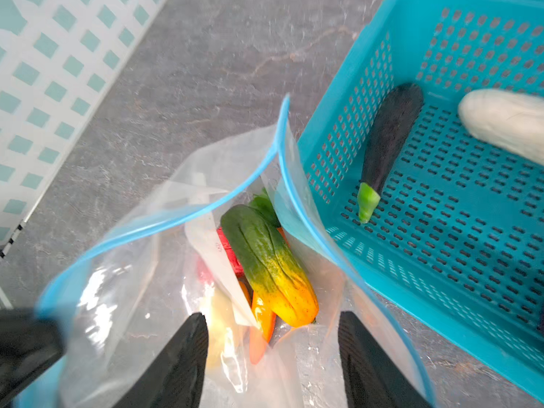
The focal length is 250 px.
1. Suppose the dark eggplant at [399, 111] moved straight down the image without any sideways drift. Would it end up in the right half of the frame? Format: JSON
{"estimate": "yes"}
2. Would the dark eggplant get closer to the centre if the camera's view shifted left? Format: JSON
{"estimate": "no"}
